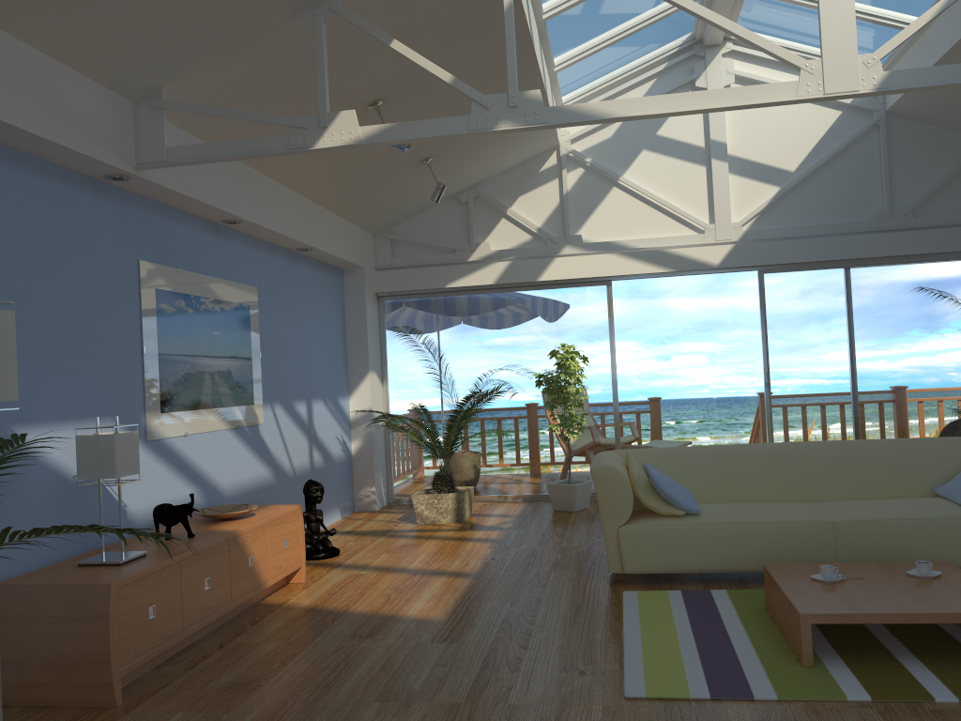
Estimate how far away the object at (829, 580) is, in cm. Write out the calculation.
Endpoints: (810, 577), (846, 577)
Real span ≈ 15.0 cm
Span in the image = 846 − 810 = 36 px
Focal length ≈ 830 px
Depth = focal length × real span ÷ span in the image = 830 × 15.0 ÷ 36 = 345.8 cm
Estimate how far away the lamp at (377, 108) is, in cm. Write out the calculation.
Endpoints: (372, 101), (407, 153)
Real span ≈ 38.9 cm
Span in the image = √((407 − 372)² + (153 − 101)²) = 63 px
Depth = focal length × real span ÷ span in the image = 830 × 38.9 ÷ 63 = 512.5 cm
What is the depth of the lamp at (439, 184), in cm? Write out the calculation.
Endpoints: (428, 157), (439, 203)
Real span ≈ 36.8 cm
Span in the image = √((439 − 428)² + (203 − 157)²) = 47 px
Depth = focal length × real span ÷ span in the image = 830 × 36.8 ÷ 47 = 649.9 cm
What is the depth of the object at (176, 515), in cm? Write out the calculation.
Endpoints: (189, 493), (189, 538)
Real span ≈ 21.1 cm
Span in the image = 538 − 493 = 45 px
Depth = focal length × real span ÷ span in the image = 830 × 21.1 ÷ 45 = 389.2 cm
